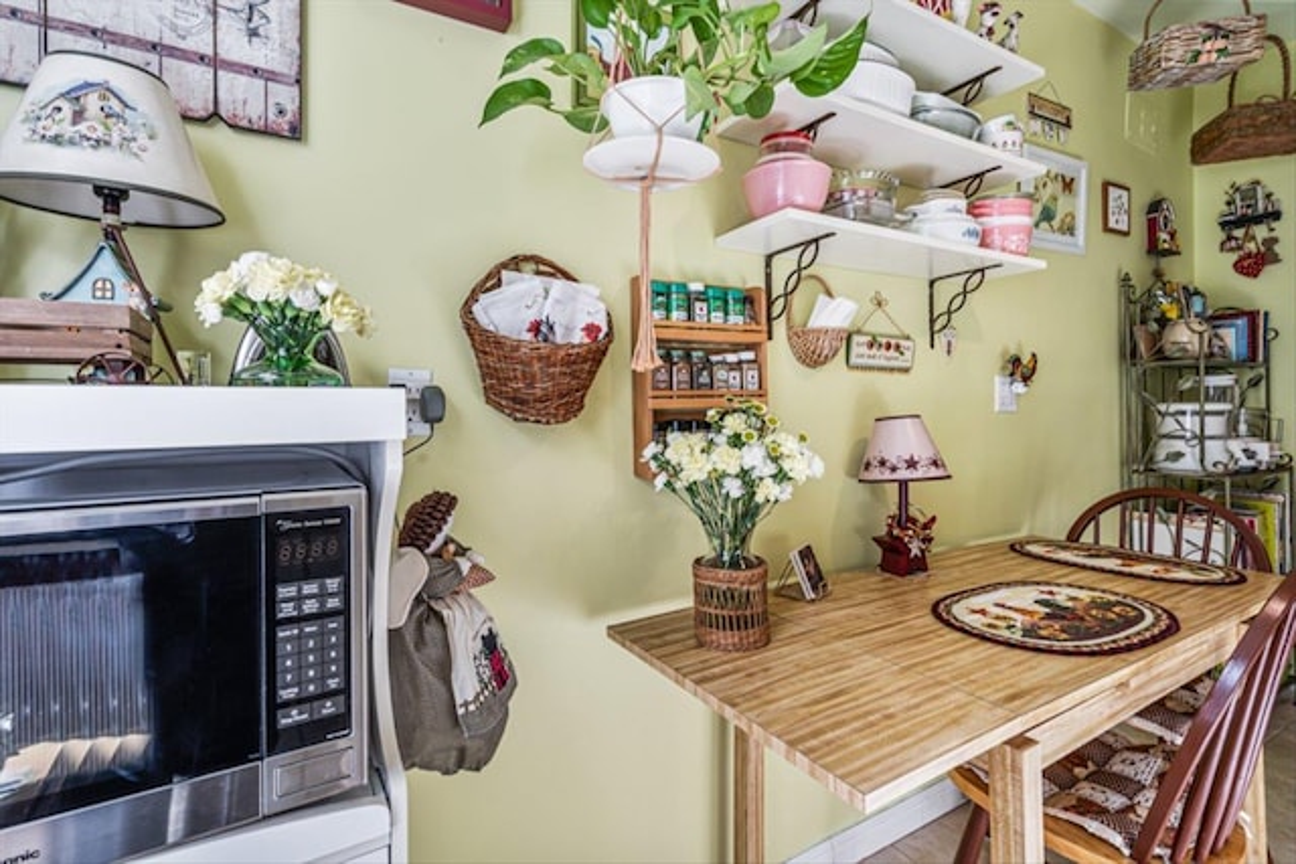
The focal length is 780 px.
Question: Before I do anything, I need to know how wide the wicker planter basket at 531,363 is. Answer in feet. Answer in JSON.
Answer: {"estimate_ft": 1.0}

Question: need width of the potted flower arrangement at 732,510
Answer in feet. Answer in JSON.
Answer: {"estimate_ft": 0.9}

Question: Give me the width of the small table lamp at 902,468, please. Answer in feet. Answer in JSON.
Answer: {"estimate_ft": 0.7}

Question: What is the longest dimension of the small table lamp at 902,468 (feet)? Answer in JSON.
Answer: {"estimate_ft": 1.2}

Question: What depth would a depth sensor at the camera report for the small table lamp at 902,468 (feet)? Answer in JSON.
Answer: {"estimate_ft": 5.9}

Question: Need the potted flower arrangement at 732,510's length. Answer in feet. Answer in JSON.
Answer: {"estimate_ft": 1.4}

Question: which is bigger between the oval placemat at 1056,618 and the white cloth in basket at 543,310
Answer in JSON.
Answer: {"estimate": "oval placemat"}

